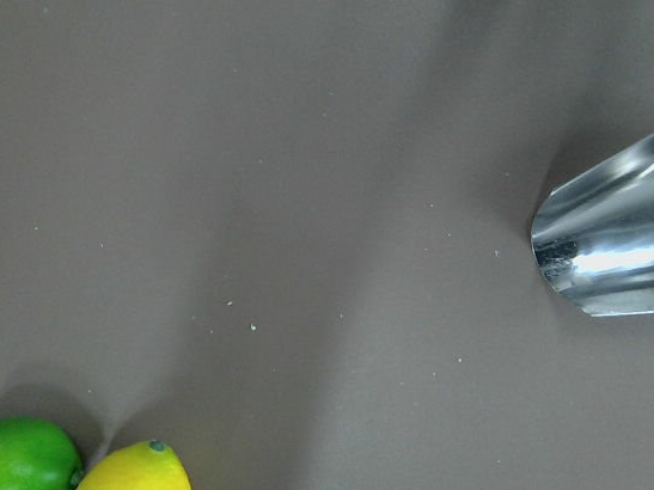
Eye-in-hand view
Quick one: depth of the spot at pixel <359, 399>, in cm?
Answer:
about 31.6 cm
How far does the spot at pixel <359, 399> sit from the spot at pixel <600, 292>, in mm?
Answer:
about 144 mm
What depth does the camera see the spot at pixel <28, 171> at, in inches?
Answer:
about 13.0 in
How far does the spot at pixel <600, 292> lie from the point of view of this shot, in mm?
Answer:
about 289 mm
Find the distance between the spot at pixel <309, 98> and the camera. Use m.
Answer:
about 0.309 m
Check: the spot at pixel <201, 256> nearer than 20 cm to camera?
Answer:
no
